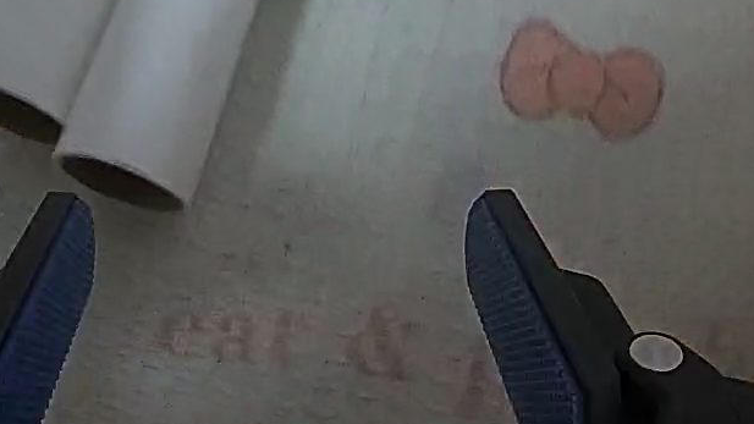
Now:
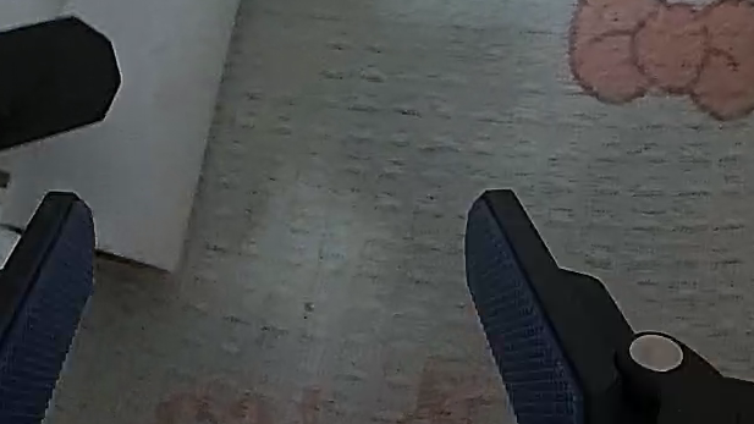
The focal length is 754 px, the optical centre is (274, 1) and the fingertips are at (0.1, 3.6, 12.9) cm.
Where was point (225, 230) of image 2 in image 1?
[225, 186]
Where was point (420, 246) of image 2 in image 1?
[378, 207]
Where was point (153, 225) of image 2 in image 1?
[175, 174]
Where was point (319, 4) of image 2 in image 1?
[313, 21]
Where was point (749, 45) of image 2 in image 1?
[639, 85]
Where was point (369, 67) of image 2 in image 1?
[348, 72]
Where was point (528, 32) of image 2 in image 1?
[470, 59]
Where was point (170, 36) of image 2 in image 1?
[205, 28]
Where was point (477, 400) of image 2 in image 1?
[413, 324]
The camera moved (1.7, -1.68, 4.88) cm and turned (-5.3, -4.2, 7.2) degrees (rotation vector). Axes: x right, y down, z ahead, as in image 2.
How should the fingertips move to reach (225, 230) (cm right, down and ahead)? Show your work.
Same point in image 1: (225, 186)
Lens distortion: small
With the camera's turn undone = (225, 186) rotated by (5.3, 4.2, -7.2) degrees = (299, 115)
Disparity in y = 115 - 230 = -115 px
Pixels from centre = 115 - 1 = 114 px
Depth = (focal length * move down - pixels from centre * move ahead) / disparity = (754 * (-1.68) - 114 * 4.88) / (-115) = (-1266.72 - 556.32) / (-115) = -1823.04 / (-115) = 15.9 cm
Right of the camera ~ -1.1 cm
Down from the camera ~ 5.0 cm
Offset = (right, down, depth) - fingertips = (-1.1, 5.0, 15.9) - (0.1, 3.6, 12.9) = (-1.2, 1.4, 3.0) cm
Between the fingers? no
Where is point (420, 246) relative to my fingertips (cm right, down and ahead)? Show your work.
Same point in image 1: (378, 207)
Lens distortion: small
With the camera's turn undone = (378, 207) rotated by (5.3, 4.2, -7.2) degrees = (453, 118)
Disparity in y = 118 - 246 = -128 px
Pixels from centre = 118 - 1 = 117 px
Depth = (focal length * move down - pixels from centre * move ahead) / disparity = (754 * (-1.68) - 117 * 4.88) / (-128) = (-1266.72 - 570.96) / (-128) = -1837.68 / (-128) = 14.4 cm
Right of the camera ~ 2.9 cm
Down from the camera ~ 4.9 cm
Offset = (right, down, depth) - fingertips = (2.9, 4.9, 14.4) - (0.1, 3.6, 12.9) = (2.8, 1.3, 1.5) cm
Between the fingers? maybe
